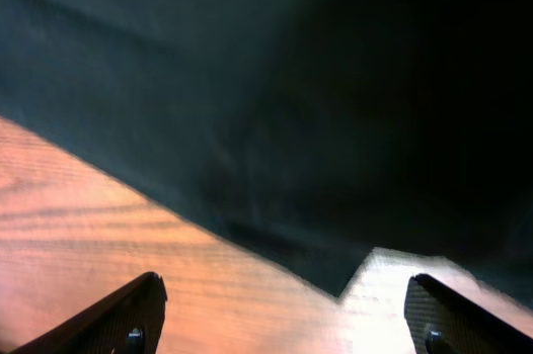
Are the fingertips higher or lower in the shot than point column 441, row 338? Higher.
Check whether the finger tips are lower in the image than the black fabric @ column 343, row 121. Yes.
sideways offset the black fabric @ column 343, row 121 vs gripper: Right by 0.7 in.
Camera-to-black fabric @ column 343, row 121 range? 4.2 in.
